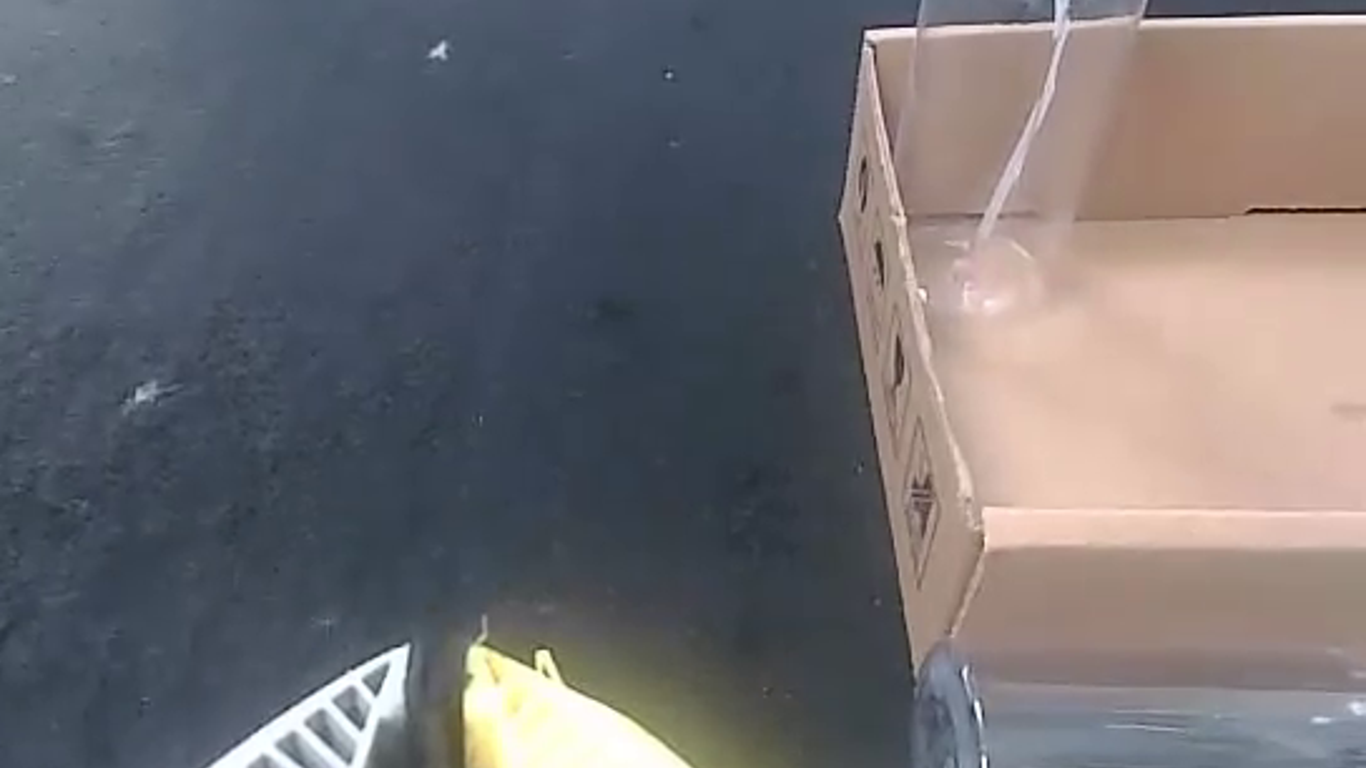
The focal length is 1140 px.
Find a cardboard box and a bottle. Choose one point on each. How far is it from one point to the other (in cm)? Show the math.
Cardboard box: at (1123, 470), depth ~ 24.8 cm
Bottle: at (1005, 109), depth ~ 27.2 cm
Difference across the image ~ 8.7 cm
Depth difference = 27.2 - 24.8 = 2.4 cm
Distance = sqrt(difference across the image**2 + depth difference**2) = sqrt(8.7**2 + 2.4**2) = 9.0 cm
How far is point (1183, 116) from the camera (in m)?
0.280
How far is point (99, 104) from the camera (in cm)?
38.2
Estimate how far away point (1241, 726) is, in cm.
17.1
